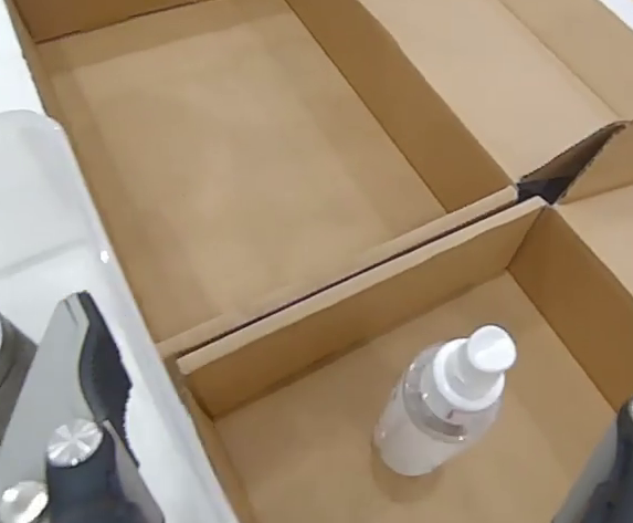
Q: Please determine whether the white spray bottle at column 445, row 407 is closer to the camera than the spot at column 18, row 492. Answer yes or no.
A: No
